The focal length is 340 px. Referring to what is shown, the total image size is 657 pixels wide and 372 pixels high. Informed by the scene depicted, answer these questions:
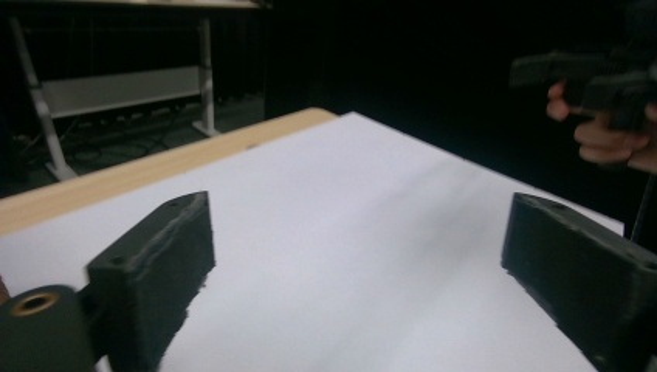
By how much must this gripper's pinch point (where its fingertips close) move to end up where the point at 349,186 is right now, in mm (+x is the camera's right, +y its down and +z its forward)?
(20, -7, 374)

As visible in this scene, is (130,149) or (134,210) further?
(130,149)

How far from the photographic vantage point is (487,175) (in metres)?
0.57

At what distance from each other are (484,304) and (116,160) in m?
1.87

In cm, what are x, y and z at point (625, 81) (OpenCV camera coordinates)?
(21.6, -7.7, 24.4)

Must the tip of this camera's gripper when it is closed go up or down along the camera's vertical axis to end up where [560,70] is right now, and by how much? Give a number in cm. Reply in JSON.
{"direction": "up", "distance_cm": 11.7}

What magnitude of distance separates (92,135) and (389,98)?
1.68 m

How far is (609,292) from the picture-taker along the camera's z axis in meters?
0.07

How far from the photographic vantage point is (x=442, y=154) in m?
0.62

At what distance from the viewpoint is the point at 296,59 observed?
1.59 meters

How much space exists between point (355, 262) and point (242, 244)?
0.407ft

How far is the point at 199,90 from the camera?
76.32 inches

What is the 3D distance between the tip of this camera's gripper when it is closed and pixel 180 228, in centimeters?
5.7

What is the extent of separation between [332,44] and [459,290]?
1.26m

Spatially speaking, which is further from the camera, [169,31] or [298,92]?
[169,31]

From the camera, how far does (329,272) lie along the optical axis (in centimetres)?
34.9

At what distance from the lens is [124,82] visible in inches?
64.72

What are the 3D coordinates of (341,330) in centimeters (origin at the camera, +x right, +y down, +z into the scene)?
(1.1, 12.7, 29.5)

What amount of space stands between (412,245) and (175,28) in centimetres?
212.8

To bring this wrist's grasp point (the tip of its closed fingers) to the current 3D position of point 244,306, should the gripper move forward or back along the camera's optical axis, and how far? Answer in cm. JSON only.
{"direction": "forward", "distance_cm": 18.8}

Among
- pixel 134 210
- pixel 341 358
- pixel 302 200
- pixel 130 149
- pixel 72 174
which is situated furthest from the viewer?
pixel 130 149

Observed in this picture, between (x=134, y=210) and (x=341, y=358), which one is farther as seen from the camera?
(x=134, y=210)

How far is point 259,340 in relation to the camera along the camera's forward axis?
277mm

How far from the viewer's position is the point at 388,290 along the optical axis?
34.0cm

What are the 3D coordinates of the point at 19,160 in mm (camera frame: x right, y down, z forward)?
(-1181, -99, 1274)

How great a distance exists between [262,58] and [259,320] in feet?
8.82

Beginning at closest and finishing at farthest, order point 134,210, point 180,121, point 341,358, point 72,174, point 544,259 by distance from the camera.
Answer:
point 544,259 → point 341,358 → point 134,210 → point 72,174 → point 180,121
